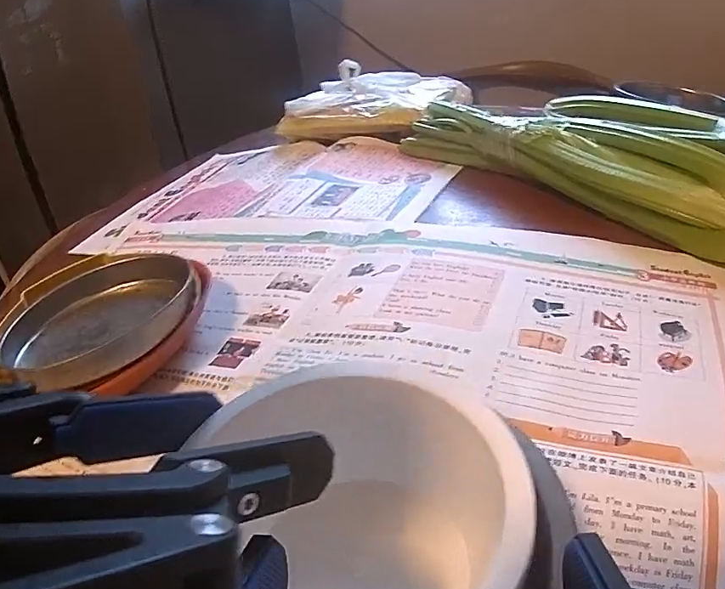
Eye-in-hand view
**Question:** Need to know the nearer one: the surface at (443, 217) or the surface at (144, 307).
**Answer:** the surface at (144, 307)

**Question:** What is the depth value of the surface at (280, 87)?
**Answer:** 1345 mm

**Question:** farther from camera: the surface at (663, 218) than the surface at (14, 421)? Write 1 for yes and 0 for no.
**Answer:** 1

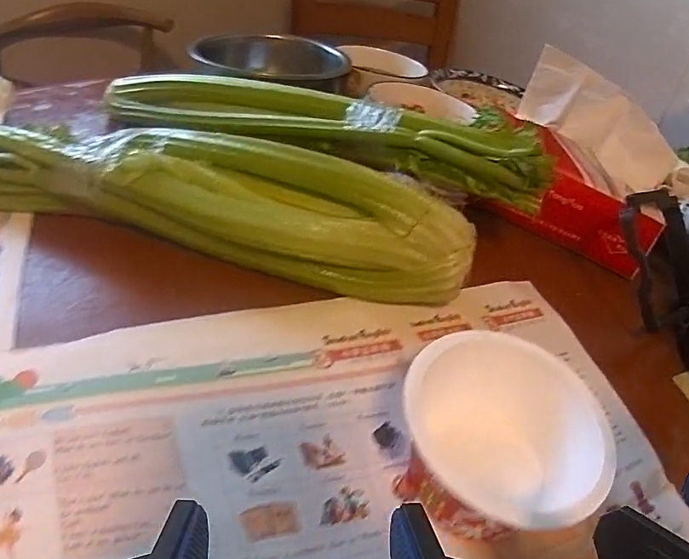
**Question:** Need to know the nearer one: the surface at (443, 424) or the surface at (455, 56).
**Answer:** the surface at (443, 424)

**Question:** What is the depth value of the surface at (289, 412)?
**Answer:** 257 mm

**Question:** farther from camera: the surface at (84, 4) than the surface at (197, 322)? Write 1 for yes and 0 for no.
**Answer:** 1

